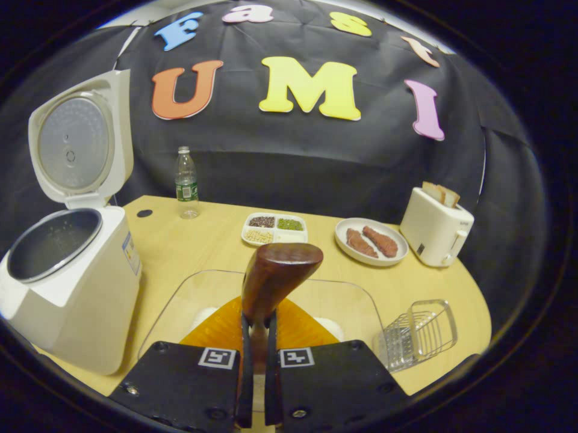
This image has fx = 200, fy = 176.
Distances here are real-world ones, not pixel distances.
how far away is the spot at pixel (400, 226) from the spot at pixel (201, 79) 91 cm
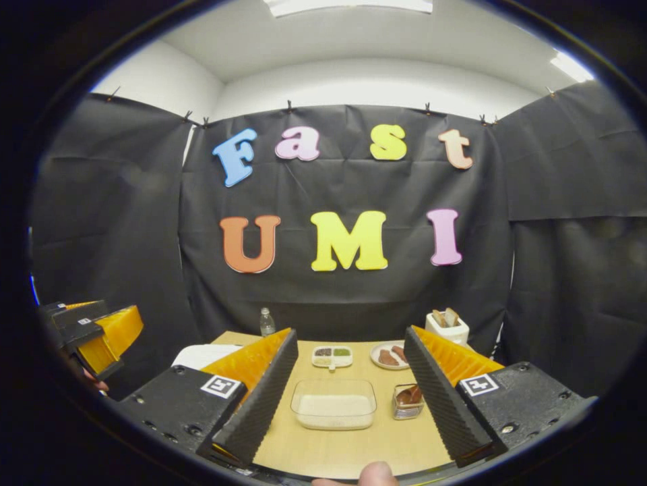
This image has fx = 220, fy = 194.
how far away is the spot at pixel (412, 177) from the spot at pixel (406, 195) 12 cm
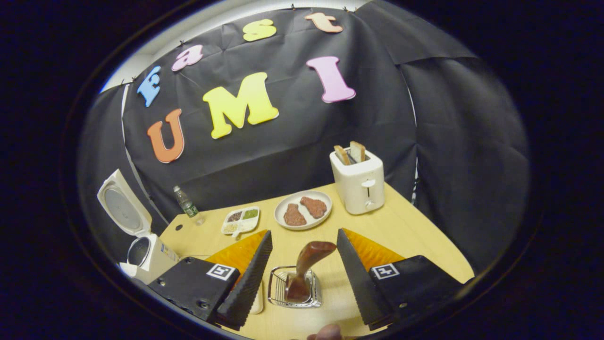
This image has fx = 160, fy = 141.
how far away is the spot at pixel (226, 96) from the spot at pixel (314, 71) 46 cm
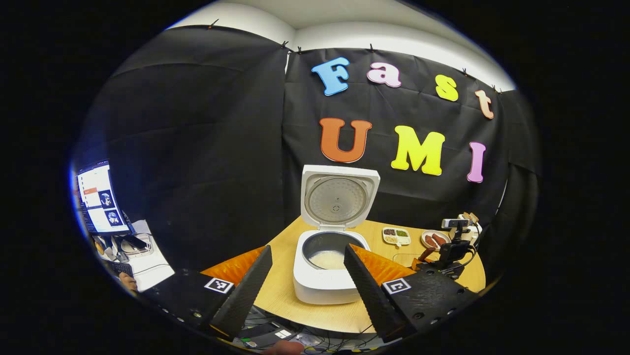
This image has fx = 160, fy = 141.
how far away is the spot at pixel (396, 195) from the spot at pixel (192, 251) 118 cm
